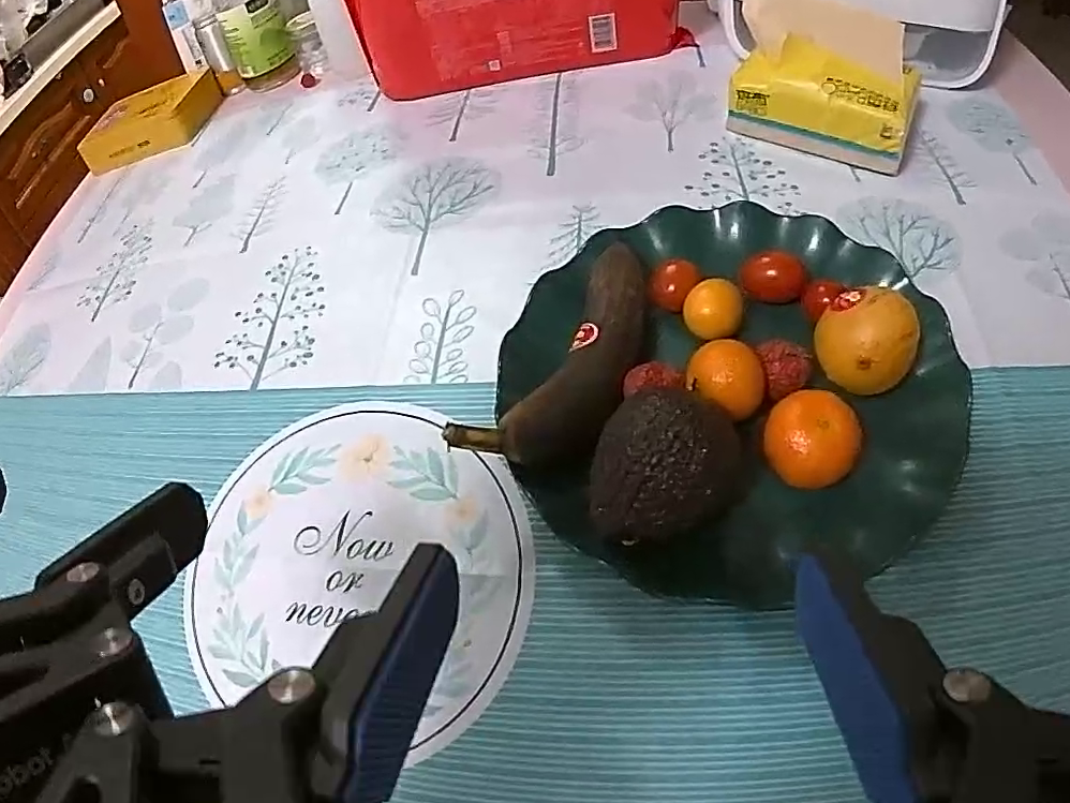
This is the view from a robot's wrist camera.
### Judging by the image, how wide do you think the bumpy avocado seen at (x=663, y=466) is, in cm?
6.5 cm.

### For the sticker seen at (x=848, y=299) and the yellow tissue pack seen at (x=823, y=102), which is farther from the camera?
The yellow tissue pack.

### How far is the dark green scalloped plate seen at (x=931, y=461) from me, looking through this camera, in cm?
28.0 cm.

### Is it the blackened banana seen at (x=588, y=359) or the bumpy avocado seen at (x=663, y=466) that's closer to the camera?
The bumpy avocado.

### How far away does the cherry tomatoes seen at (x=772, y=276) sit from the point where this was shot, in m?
0.348 m.

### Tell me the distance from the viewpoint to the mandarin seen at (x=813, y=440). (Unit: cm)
27.7 cm.

